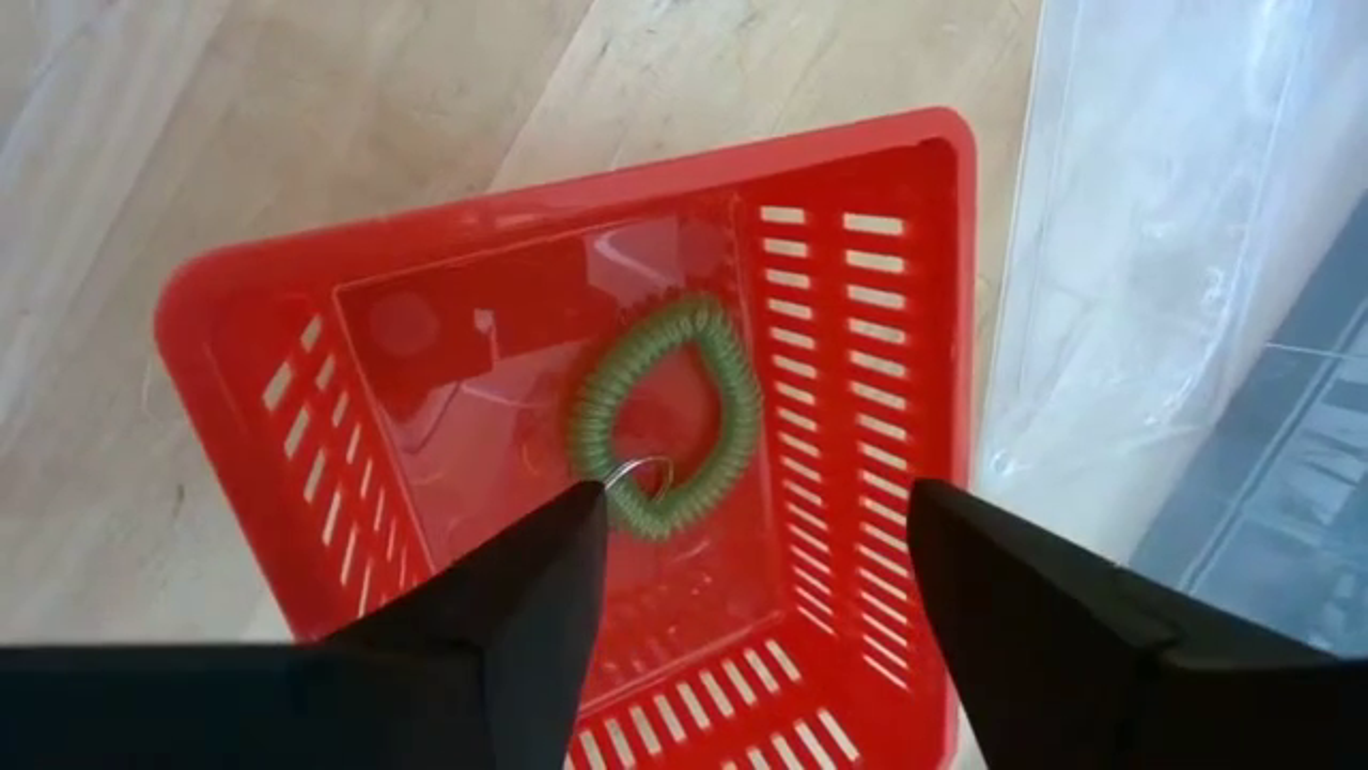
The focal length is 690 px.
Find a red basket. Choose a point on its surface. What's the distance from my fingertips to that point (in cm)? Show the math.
Where the fingertips would meet: at (753, 507), depth ≈ 10.9 cm
Red basket: at (858, 321), depth ≈ 13.7 cm
Ahead = object depth - fingertip depth = 13.7 - 10.9 = 2.8 cm
Right of the fingertips ≈ 2.3 cm
Down from the fingertips ≈ -3.2 cm
Straight-line distance = sqrt(ahead^2 + right^2 + down^2) = sqrt(2.8^2 + 2.3^2 + (-3.2)^2) = 4.8 cm
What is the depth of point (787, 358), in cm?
16.0
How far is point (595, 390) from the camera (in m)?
0.152
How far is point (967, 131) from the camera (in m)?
0.106
